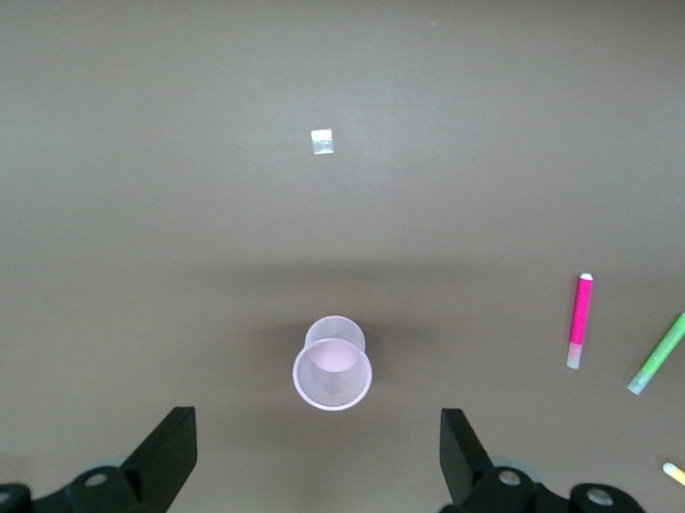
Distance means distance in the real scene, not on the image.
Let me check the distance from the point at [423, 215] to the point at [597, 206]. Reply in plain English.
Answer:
The vector from the point at [423, 215] to the point at [597, 206] has a length of 22.5 centimetres.
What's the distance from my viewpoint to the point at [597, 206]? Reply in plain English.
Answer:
From where the picture was taken, the point at [597, 206] is about 52.9 centimetres away.
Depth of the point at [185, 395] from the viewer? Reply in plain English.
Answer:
Along the camera's viewing axis, the point at [185, 395] is 58.8 centimetres out.
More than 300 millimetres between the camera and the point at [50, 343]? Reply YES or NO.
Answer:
YES
